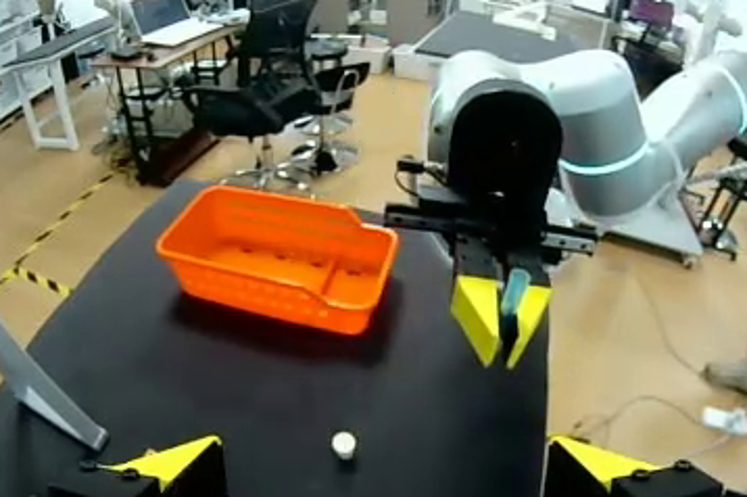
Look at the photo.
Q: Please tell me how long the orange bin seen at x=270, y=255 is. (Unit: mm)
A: 308 mm
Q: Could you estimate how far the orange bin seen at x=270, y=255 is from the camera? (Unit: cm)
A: 63.8 cm
